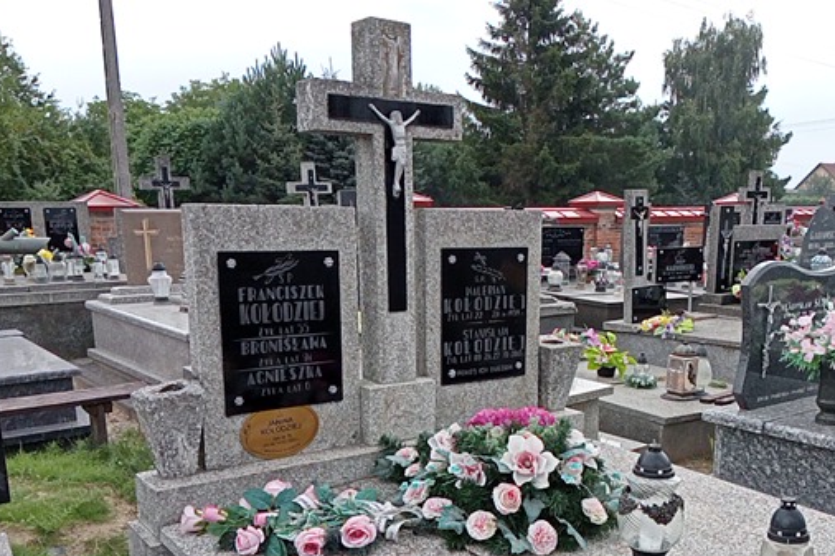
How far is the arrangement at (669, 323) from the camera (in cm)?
575.6
